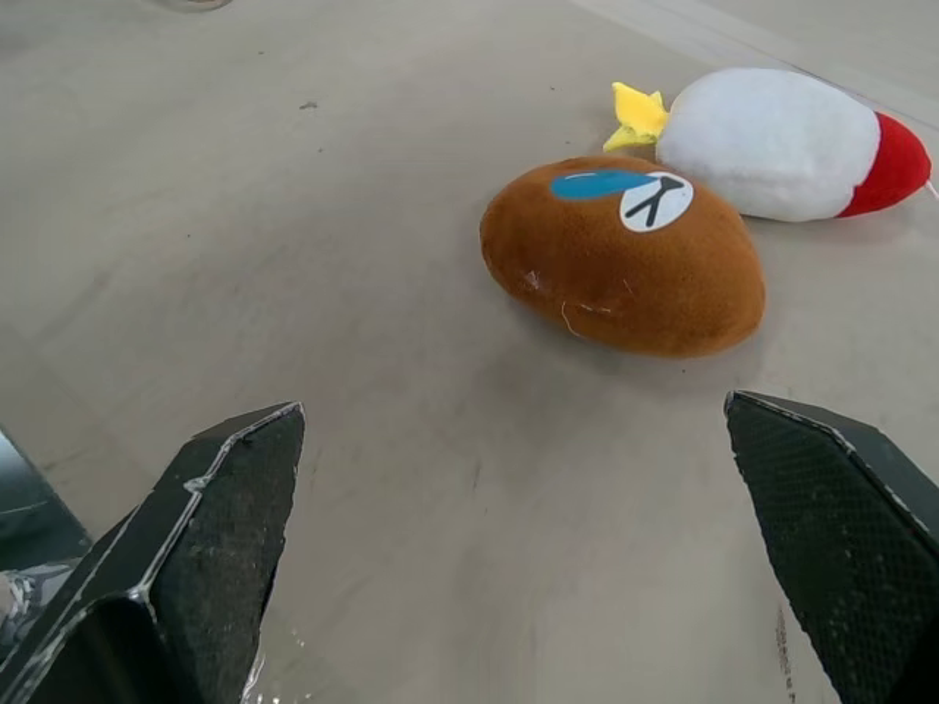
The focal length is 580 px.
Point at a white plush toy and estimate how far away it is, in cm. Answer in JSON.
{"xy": [784, 145], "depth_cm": 21.8}
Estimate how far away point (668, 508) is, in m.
0.177
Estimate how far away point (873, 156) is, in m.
0.216
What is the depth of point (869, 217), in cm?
23.9
